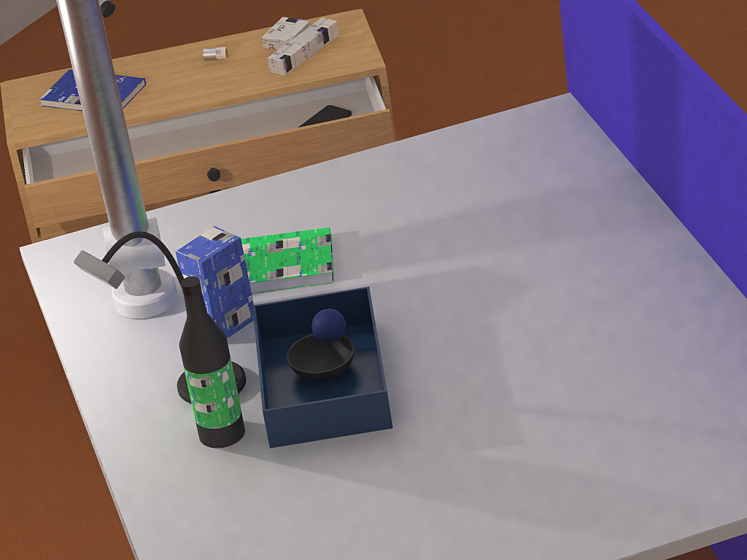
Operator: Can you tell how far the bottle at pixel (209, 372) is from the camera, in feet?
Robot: 12.1 feet.
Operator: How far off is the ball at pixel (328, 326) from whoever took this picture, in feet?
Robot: 12.7 feet.
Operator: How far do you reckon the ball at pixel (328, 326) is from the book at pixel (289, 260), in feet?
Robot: 1.0 feet.
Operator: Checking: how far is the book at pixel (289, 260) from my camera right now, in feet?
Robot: 13.6 feet.
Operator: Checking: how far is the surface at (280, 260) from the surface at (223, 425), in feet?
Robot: 1.6 feet.
